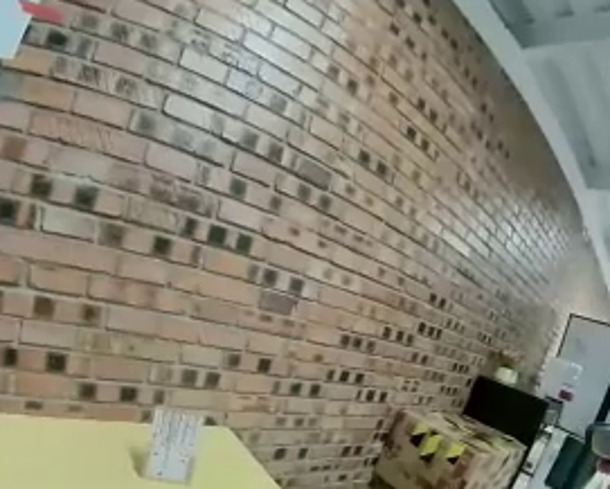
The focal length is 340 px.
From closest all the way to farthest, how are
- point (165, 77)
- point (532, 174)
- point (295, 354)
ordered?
point (165, 77)
point (295, 354)
point (532, 174)

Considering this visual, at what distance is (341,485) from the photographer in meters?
1.134

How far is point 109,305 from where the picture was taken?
26.33 inches

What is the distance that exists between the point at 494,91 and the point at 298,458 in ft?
5.774

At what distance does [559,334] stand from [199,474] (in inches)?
122.41

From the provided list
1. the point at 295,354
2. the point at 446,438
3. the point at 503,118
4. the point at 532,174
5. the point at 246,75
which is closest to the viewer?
the point at 246,75

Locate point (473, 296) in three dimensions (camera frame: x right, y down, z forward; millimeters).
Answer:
(789, 203, 1535)

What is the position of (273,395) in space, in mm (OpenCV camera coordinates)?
(-88, 437, 925)

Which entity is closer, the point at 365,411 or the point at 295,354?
the point at 295,354

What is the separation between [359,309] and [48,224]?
894 millimetres

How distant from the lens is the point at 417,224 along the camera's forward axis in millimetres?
1240

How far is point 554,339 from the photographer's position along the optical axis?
8.112 feet

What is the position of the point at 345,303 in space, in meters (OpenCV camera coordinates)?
(0.129, 0.178, 1.066)

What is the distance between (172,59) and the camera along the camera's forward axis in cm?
74.6

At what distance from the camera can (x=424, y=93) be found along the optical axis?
1.231m

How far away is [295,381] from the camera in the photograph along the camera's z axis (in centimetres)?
97.0

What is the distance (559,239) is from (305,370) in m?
2.178

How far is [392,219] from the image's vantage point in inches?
45.82

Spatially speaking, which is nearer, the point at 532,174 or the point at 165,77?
the point at 165,77

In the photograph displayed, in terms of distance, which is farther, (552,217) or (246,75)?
(552,217)

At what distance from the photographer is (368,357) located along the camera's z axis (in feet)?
3.769

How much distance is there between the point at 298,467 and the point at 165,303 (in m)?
0.752

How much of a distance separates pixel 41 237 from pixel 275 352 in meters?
0.655
